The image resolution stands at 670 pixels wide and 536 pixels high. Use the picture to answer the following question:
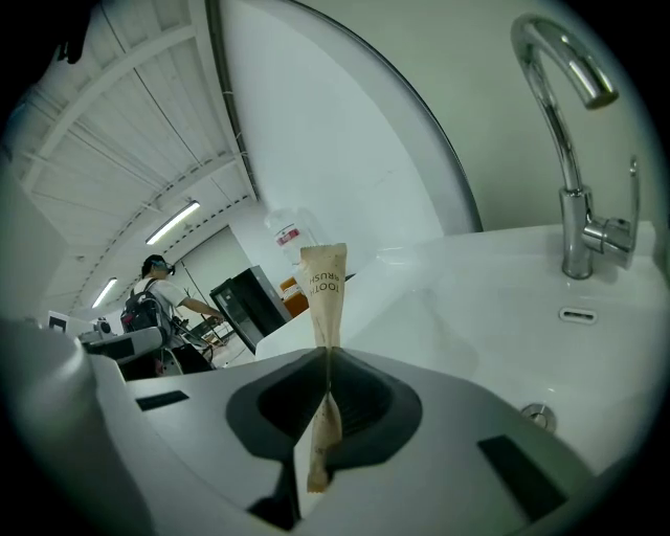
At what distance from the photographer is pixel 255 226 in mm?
3480

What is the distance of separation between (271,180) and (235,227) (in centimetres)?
249.5

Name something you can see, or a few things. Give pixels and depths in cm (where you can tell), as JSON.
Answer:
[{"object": "chrome faucet", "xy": [572, 156]}, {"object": "packet", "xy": [324, 293], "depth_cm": 12.4}]

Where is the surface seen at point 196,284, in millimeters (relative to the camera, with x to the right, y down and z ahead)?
(-3361, 412, 3200)

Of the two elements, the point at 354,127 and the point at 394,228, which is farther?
the point at 394,228

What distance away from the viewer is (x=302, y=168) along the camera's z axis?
0.742 m

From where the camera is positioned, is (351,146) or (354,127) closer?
(354,127)

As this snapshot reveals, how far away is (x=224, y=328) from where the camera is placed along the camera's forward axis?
322.8cm

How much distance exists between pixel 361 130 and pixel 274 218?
1.006 metres

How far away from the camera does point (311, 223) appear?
1163 millimetres

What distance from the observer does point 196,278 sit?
3201 millimetres

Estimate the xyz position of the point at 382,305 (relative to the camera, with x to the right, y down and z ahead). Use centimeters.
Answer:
(11.2, 8.4, 33.9)

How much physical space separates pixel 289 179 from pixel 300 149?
0.425 meters

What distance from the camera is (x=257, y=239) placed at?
350.7 cm

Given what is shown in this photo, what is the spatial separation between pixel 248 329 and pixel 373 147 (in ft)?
4.296

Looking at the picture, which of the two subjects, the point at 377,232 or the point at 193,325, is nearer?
the point at 377,232

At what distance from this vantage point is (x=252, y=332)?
1.083 m

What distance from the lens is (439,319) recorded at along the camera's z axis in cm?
23.7
